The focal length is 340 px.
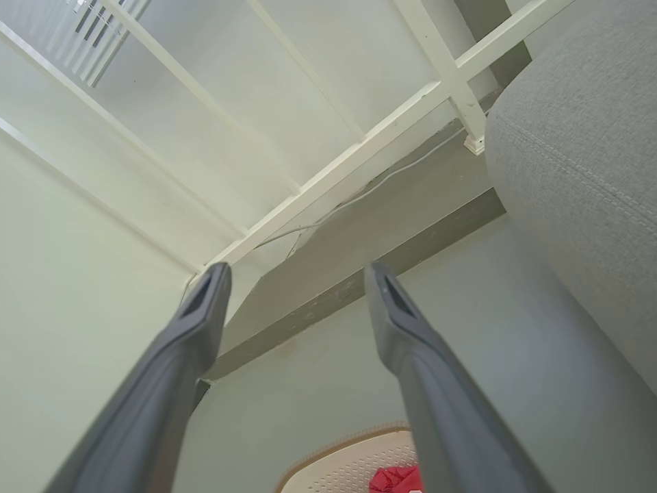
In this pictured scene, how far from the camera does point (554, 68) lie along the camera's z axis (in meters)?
0.345

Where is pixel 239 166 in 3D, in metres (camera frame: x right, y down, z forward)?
(-0.275, -0.247, 1.013)

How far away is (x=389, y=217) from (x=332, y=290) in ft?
0.740

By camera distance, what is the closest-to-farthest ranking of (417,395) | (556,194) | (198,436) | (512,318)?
(417,395) < (556,194) < (512,318) < (198,436)

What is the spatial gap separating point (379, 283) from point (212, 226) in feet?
3.205

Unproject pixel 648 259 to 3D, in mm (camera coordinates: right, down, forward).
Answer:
(200, 8, 227)

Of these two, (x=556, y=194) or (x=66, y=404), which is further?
(x=66, y=404)

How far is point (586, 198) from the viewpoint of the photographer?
0.901ft

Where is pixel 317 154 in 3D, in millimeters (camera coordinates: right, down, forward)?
(-34, -278, 1016)

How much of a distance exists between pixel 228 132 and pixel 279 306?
0.521 meters

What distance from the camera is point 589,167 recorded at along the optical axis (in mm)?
273

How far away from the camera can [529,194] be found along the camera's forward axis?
1.174ft

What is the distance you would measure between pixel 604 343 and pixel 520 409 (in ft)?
0.455

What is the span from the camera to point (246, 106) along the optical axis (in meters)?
0.912

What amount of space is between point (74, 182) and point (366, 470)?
34.68 inches

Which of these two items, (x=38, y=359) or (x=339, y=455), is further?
(x=38, y=359)

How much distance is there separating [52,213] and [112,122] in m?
0.299

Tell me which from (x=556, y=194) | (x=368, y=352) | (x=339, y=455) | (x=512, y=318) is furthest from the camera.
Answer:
(x=368, y=352)

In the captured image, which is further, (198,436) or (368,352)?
(198,436)

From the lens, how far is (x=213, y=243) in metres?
1.004

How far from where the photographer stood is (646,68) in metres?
0.261

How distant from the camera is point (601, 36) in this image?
316 millimetres

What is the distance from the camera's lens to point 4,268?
2.285 feet
